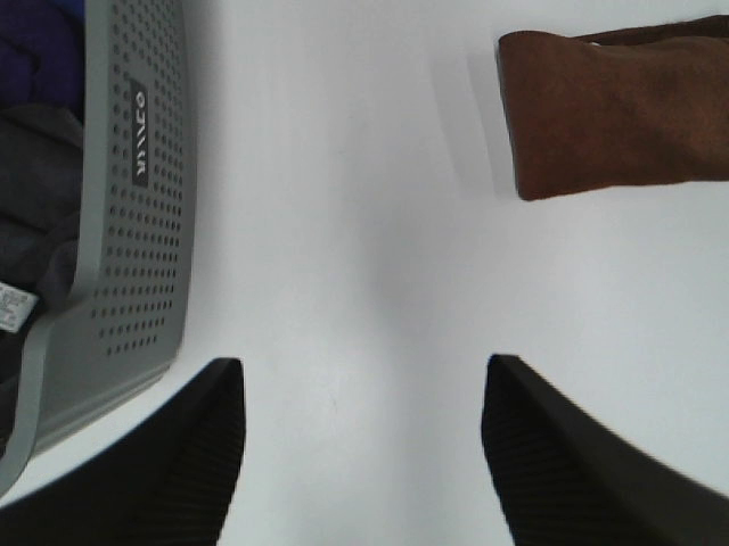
Checking alignment with the small white tag seen at (16, 302): does the arm go left or right? Tell me briefly.
Answer:
Looks like left.
What move in the gripper's own frame would carry the fingertips to the blue cloth seen at (41, 48)? Tell me briefly.
Answer:
Travel 8.2 inches to the left, 2.5 inches up and 11.9 inches forward.
